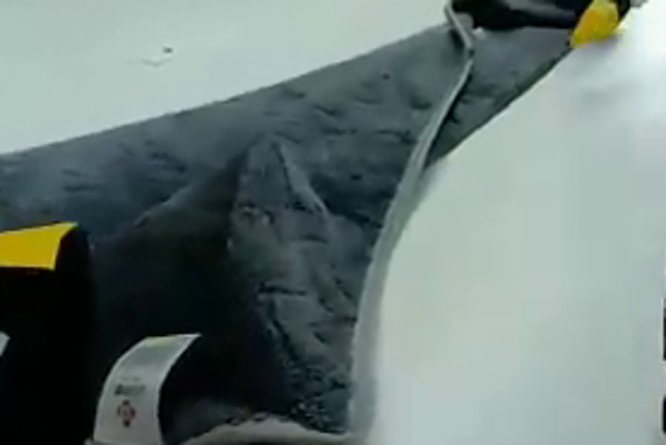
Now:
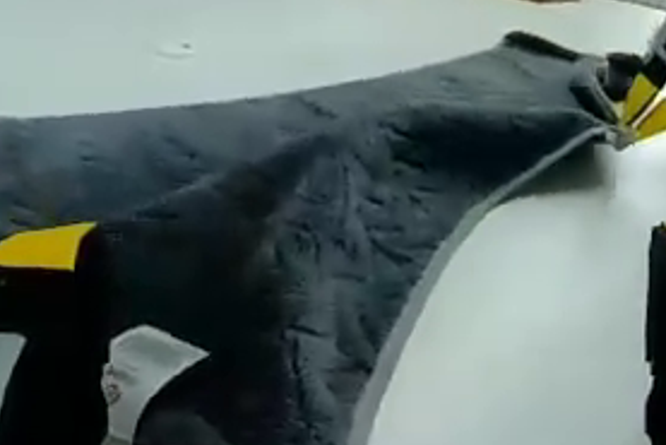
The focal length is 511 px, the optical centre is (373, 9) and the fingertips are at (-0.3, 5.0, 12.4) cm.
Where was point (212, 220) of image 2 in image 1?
[185, 221]
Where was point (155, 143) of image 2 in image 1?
[138, 160]
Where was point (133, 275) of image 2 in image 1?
[117, 284]
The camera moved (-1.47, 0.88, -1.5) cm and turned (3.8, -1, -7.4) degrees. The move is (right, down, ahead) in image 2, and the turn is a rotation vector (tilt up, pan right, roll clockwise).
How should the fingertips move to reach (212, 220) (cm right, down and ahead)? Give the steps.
Match in image 1: (185, 221)
Lens distortion: too large to triangulate
Depth ≈ 21.5 cm
Right of the camera ≈ -7.5 cm
Down from the camera ≈ 9.8 cm
From the fingertips = (right, down, depth) - fingertips = (-7.5, 9.8, 21.5) - (-0.3, 5.0, 12.4) = (-7.2, 4.8, 9.1) cm
Is that point where the fingertips would close? no
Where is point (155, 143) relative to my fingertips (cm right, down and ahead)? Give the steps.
Match in image 1: (138, 160)
Lens distortion: too large to triangulate
Depth ≈ 29.5 cm
Right of the camera ≈ -13.8 cm
Down from the camera ≈ 8.5 cm
From the fingertips = (right, down, depth) - fingertips = (-13.8, 8.5, 29.5) - (-0.3, 5.0, 12.4) = (-13.5, 3.5, 17.1) cm
Is that point where the fingertips would close? no
